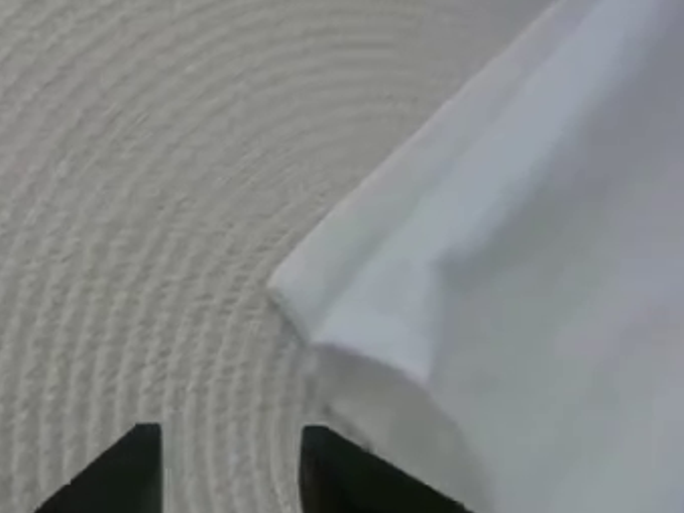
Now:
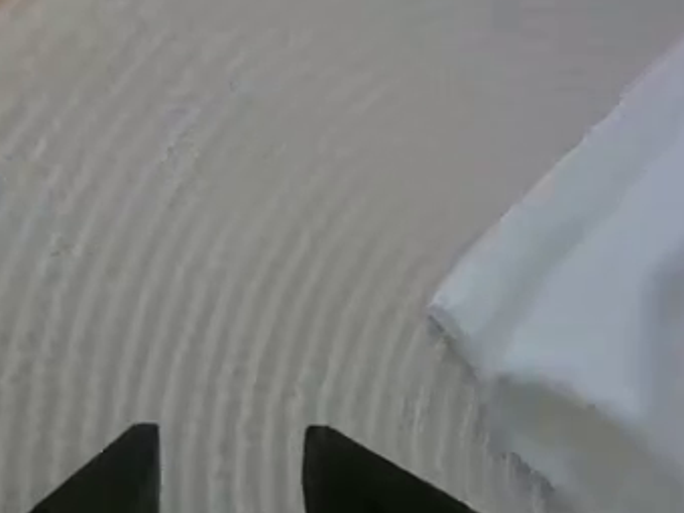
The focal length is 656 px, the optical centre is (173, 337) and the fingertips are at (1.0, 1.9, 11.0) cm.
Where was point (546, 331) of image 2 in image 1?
[365, 307]
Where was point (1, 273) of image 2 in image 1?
out of view
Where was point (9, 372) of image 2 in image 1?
out of view
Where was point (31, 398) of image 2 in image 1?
out of view
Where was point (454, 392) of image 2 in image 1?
[289, 363]
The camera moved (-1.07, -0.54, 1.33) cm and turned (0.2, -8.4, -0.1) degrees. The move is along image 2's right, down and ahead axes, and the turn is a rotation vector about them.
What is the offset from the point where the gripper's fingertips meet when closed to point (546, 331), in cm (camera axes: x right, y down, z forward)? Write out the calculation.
Same point in image 1: (365, 307)
Lens distortion: small
Without the rotation = (365, 307) rotated by (-0.2, 8.4, 0.1) degrees = (475, 308)
Parallax in x = 475 - 546 = -71 px
Pixels from centre = 475 - 173 = 302 px
Depth = (focal length · move right - pixels from centre · move ahead) / parallax = (656 · (-1.07) - 302 · 1.33) / (-71) = (-701.92 - 401.66) / (-71) = -1103.58 / (-71) = 15.5 cm
Right of the camera = (x - centre x) · depth / focal length = (546 - 173) · 15.5 / 656 = 8.8 cm
Down from the camera = (y - centre y) · depth / focal length = (331 - 337) · 15.5 / 656 = -0.1 cm
From the fingertips = (right, down, depth) - fingertips = (8.8, -0.1, 15.5) - (1.0, 1.9, 11.0) = (7.8, -2.0, 4.5) cm
Between the fingers? no
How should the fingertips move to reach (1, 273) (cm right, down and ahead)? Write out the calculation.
Same point in image 1: out of view, so can't triangulate
Depth by eye ≈ 13.5 cm
Right of the camera = (x - centre x) · depth / focal length = (1 - 173) · 13.5 / 656 = -3.5 cm
Down from the camera = (y - centre y) · depth / focal length = (273 - 337) · 13.5 / 656 = -1.3 cm
From the fingertips = (right, down, depth) - fingertips = (-3.5, -1.3, 13.5) - (1.0, 1.9, 11.0) = (-4.5, -3.2, 2.5) cm
Between the fingers? no
